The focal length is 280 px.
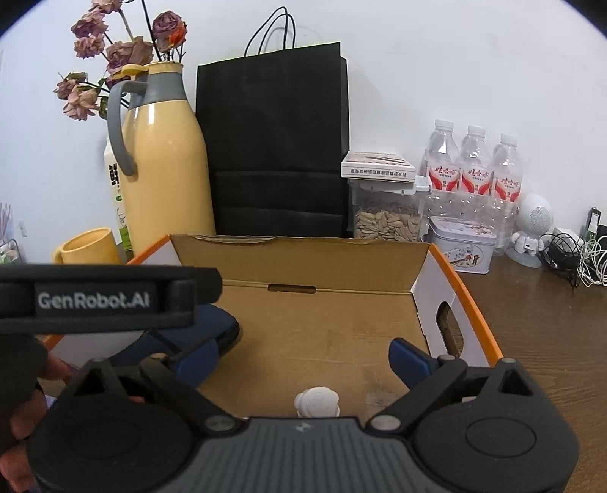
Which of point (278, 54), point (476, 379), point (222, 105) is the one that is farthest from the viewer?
point (222, 105)

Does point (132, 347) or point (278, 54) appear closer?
point (132, 347)

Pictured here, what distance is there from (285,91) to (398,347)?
1.258 feet

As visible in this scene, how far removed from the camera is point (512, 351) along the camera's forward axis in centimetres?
23.2

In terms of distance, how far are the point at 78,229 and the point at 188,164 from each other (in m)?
0.778

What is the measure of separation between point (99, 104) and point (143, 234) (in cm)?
30.3

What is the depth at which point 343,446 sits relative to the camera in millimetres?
49

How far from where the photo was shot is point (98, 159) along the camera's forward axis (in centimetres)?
60.6

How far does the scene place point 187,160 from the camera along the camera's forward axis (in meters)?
0.329

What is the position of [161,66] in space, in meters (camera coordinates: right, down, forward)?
(-0.190, -0.277, 0.264)

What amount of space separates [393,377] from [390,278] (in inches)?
5.18

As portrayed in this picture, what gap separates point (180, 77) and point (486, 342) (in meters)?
0.462

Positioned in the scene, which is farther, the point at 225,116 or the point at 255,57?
the point at 225,116

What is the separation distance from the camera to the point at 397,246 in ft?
0.993

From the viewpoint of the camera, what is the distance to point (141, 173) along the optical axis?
301 mm

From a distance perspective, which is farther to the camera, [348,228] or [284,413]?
[348,228]

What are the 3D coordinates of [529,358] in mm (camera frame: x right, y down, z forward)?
(240, 91, 218)

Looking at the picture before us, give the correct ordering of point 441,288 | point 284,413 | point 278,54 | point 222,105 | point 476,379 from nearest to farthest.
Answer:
point 476,379 < point 284,413 < point 441,288 < point 278,54 < point 222,105

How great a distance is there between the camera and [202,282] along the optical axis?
0.425 ft

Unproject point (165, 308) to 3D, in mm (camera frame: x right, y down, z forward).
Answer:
(-43, 11, 79)

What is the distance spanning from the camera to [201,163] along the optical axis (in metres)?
0.357

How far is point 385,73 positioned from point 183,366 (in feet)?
1.697

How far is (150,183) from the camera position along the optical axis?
1.019ft
